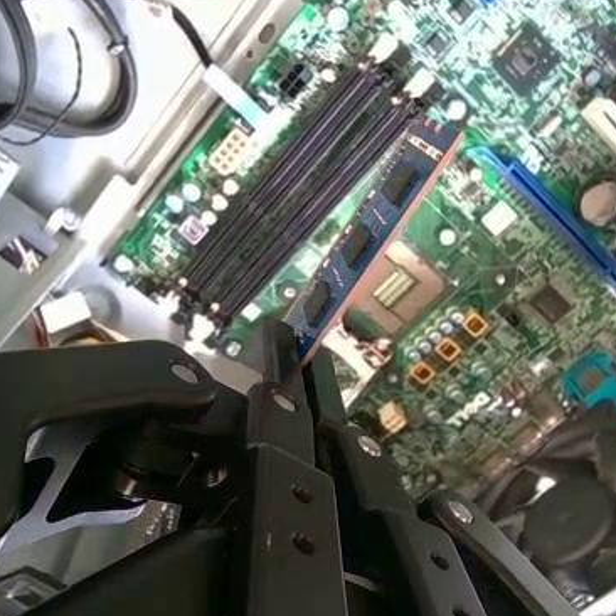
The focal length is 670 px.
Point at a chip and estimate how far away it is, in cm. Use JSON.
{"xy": [524, 61], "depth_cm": 28.7}
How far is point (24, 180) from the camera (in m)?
0.329
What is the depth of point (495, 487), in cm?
33.4
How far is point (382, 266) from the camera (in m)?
0.331
